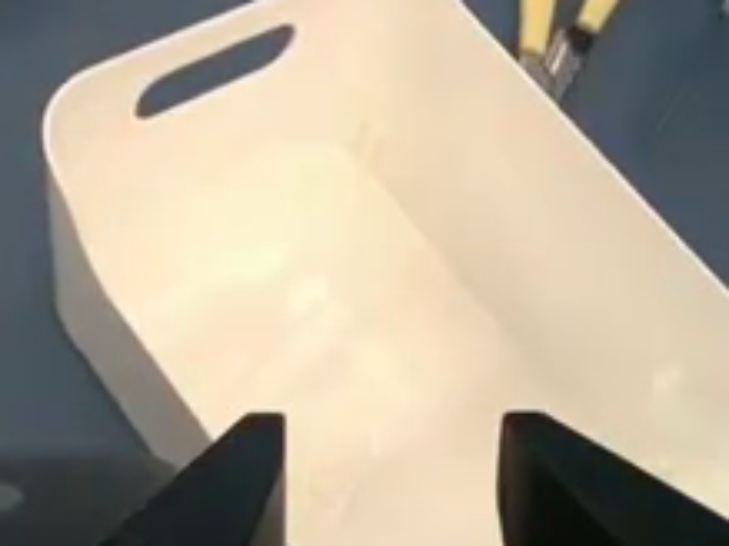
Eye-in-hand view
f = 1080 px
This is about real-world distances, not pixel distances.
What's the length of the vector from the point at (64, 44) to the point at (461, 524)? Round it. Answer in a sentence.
My estimate is 21 centimeters.
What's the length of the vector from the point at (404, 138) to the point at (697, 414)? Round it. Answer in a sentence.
My estimate is 13 centimeters.
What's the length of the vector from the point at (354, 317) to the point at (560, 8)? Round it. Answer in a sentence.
My estimate is 19 centimeters.
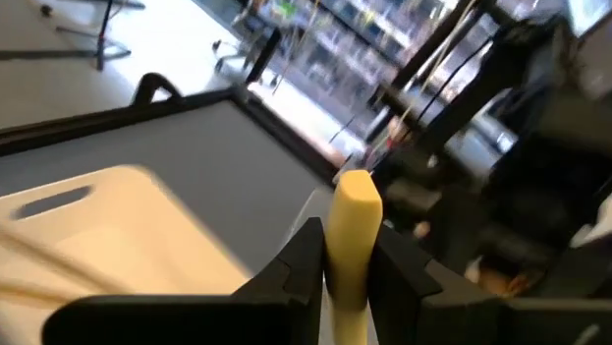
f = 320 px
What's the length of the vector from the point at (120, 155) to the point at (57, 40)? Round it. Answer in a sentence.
My estimate is 200 centimeters.
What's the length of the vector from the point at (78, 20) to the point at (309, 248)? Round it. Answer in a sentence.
My estimate is 272 centimeters.
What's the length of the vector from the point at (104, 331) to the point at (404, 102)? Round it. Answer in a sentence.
My estimate is 106 centimeters.
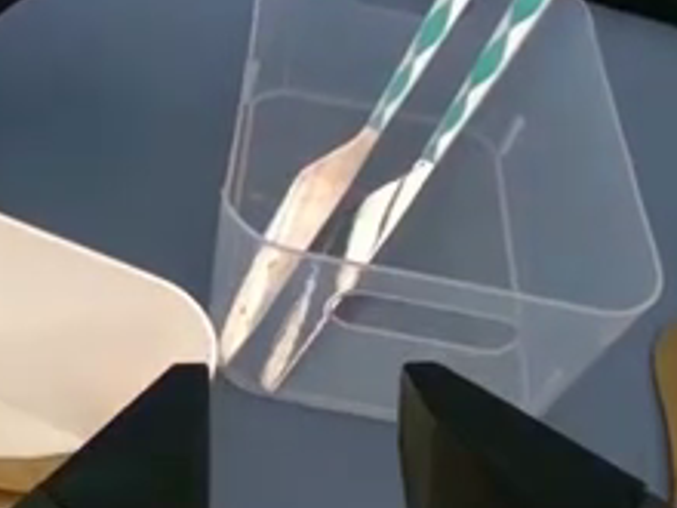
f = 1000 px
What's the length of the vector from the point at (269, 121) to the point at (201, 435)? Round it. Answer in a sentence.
My estimate is 37 centimeters.
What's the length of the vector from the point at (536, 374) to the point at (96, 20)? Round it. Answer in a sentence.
My estimate is 28 centimeters.
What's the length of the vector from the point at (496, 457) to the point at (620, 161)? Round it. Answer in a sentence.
My estimate is 29 centimeters.
